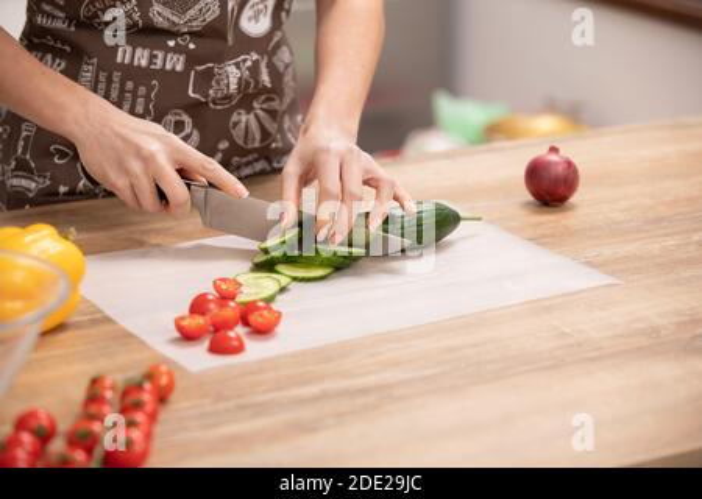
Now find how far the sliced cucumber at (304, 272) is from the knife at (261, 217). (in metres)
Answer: 0.09 metres
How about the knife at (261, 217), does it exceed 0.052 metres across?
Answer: nope
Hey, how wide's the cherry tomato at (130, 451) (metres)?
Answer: 0.04 metres
